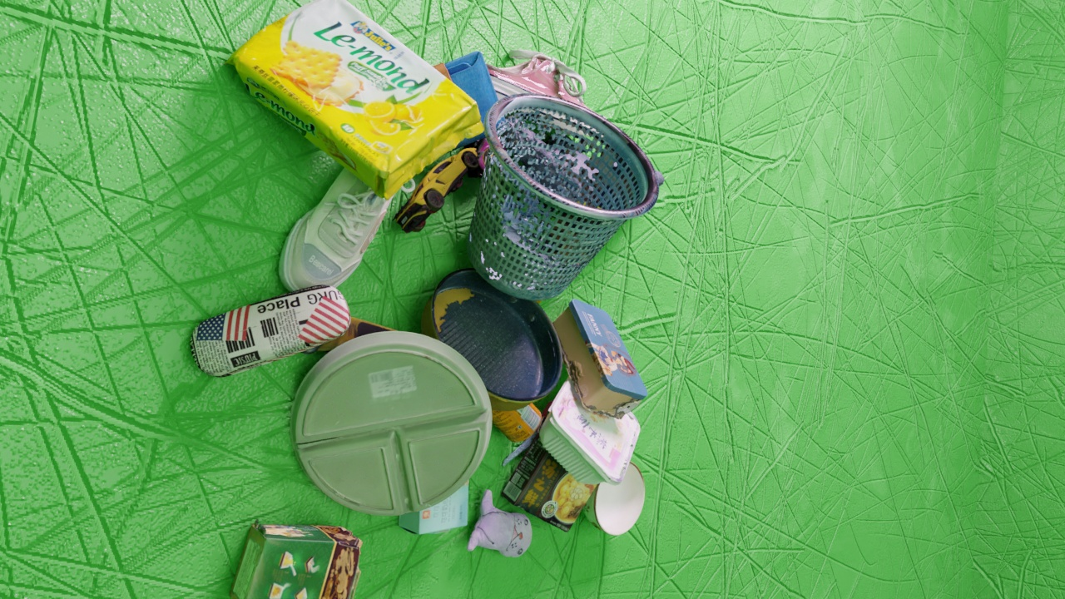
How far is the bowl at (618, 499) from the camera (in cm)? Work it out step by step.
Edges: (636, 466), (602, 531)
True size ≈ 11.3 cm
Apparent size = √((636 - 602)² + (531 - 466)²) = 73 px
Focal length ≈ 760 px
Depth = focal length × true size / apparent size = 760 × 11.3 / 73 = 117.6 cm
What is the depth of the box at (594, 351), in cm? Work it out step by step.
Edges: (568, 305), (622, 416)
True size ≈ 17.7 cm
Apparent size = √((622 - 568)² + (416 - 305)²) = 123 px
Depth = focal length × true size / apparent size = 760 × 17.7 / 123 = 109.4 cm
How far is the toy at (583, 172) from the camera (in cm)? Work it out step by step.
Edges: (496, 123), (654, 201)
True size ≈ 26.0 cm
Apparent size = √((654 - 496)² + (201 - 123)²) = 176 px
Depth = focal length × true size / apparent size = 760 × 26.0 / 176 = 112.3 cm
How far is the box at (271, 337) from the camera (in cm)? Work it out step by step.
Edges: (192, 355), (349, 307)
True size ≈ 17.3 cm
Apparent size = √((349 - 192)² + (355 - 307)²) = 164 px
Depth = focal length × true size / apparent size = 760 × 17.3 / 164 = 80.2 cm
